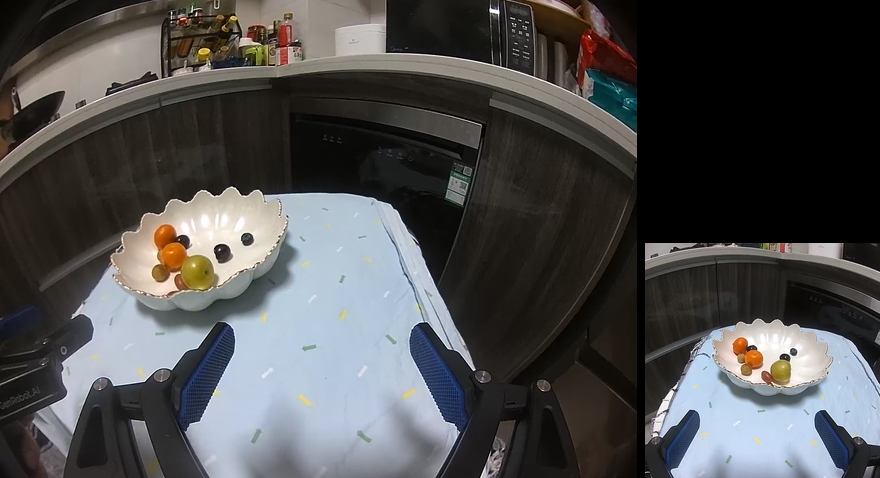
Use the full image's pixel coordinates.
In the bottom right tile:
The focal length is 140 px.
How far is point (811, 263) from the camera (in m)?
0.480
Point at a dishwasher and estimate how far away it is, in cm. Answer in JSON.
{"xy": [838, 312], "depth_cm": 51.3}
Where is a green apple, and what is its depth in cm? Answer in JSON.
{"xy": [780, 371], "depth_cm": 28.4}
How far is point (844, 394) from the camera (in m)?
0.288
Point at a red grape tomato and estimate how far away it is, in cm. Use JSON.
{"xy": [766, 376], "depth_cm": 30.4}
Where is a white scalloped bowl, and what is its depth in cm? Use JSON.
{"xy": [806, 353], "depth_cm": 37.5}
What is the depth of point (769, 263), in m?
0.567
